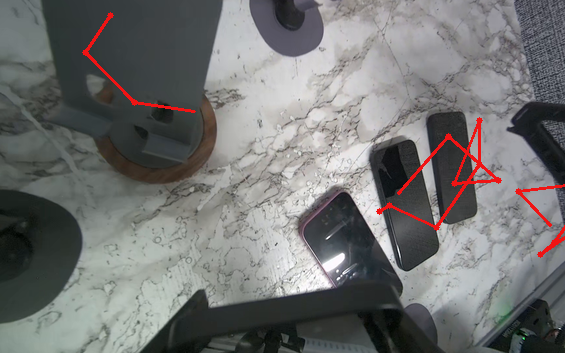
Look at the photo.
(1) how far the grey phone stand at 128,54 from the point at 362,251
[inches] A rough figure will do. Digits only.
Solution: 10
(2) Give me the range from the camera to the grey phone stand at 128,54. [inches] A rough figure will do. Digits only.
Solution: 4
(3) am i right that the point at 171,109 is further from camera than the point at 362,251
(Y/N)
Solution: N
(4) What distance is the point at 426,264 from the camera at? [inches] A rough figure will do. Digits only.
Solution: 11
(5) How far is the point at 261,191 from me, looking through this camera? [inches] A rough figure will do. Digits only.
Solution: 9
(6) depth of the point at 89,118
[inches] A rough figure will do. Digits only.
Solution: 5
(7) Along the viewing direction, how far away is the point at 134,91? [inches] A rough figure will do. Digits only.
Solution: 5
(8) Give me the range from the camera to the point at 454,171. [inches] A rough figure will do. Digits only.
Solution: 12
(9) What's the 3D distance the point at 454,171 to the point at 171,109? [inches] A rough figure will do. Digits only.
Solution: 14
